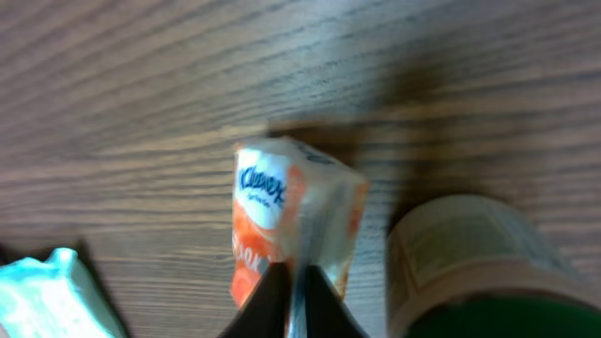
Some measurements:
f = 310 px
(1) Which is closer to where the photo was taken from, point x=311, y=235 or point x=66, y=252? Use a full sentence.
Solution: Weighing point x=311, y=235 against point x=66, y=252 for camera distance, the nearer is point x=311, y=235.
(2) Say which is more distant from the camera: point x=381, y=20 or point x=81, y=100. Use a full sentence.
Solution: Out of point x=381, y=20 and point x=81, y=100, the one further from the camera is point x=81, y=100.
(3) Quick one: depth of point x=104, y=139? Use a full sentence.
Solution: Along the camera's viewing axis, point x=104, y=139 is 16.3 cm out.
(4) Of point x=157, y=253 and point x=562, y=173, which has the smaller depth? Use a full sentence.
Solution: Comparing how far point x=157, y=253 and point x=562, y=173 are from the camera, the nearer is point x=562, y=173.
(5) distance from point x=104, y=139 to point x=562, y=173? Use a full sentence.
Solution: Measured in 3D, the distance from point x=104, y=139 to point x=562, y=173 is 21.5 cm.
